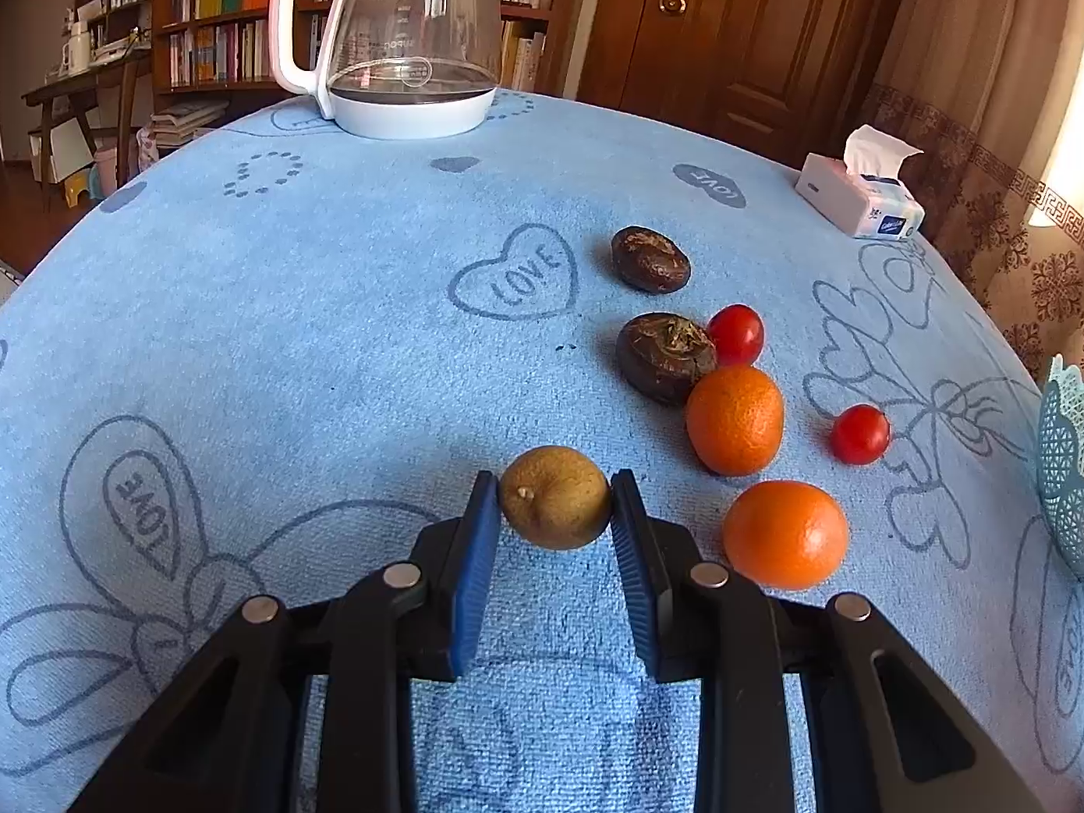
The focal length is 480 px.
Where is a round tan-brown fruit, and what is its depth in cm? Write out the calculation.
Location: (554, 496)
Edges: (554, 445), (554, 550)
Apparent size = 550 − 445 = 105 px
True size ≈ 2.6 cm
Distance = focal length × true size / apparent size = 480 × 2.6 / 105 = 11.9 cm
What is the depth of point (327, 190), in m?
0.248
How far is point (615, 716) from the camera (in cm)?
10.1
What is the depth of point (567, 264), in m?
0.241
